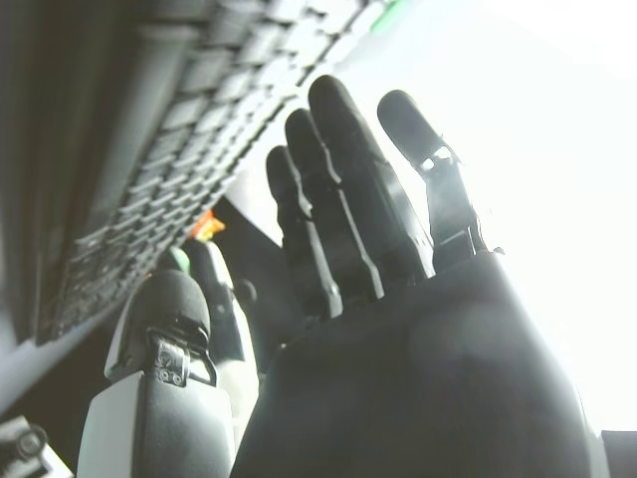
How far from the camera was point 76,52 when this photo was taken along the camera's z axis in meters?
0.08

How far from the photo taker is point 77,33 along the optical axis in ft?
0.24

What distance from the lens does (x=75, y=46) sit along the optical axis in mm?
75

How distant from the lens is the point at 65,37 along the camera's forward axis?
0.07 meters
